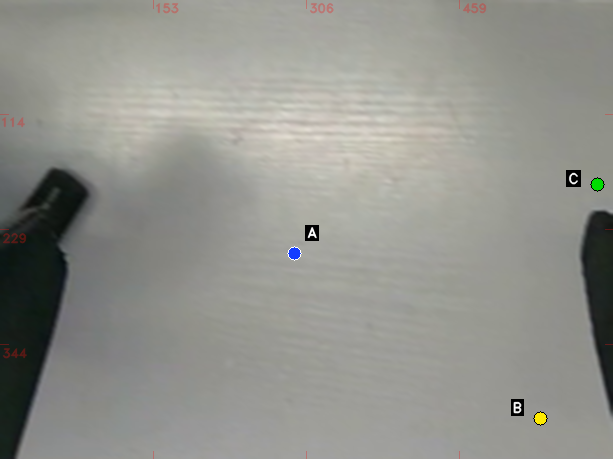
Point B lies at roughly 39 cm from the camera.
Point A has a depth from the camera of 43 cm.
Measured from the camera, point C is 38 cm away.
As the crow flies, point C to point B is 10 cm.
